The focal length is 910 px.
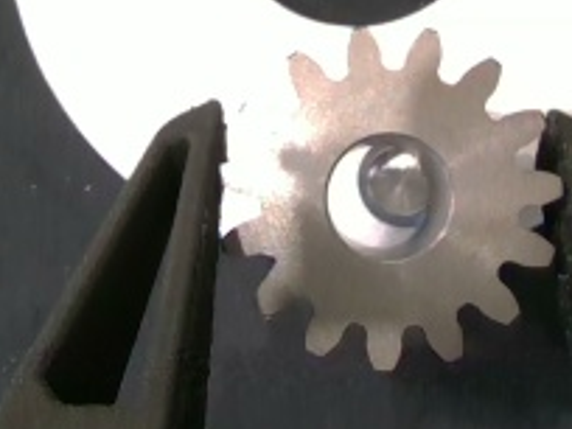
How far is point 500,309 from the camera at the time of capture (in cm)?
10.9

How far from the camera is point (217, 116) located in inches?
4.46

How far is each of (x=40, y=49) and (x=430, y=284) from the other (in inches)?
4.09

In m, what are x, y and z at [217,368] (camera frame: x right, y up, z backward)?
(-0.013, -0.030, -0.181)

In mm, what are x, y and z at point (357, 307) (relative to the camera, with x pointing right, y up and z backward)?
(9, -11, -110)

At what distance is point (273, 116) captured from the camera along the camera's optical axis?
0.111 metres

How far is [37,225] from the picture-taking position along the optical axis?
7.35 inches

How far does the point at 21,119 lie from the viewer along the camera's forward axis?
0.187 meters

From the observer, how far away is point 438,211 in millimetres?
110

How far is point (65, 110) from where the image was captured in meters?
0.185

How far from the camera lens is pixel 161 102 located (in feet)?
0.569

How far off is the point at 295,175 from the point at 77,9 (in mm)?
86

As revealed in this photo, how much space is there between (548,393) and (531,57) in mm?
63

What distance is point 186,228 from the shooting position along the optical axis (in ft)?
0.313

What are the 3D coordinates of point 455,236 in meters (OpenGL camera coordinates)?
(0.020, -0.003, -0.108)
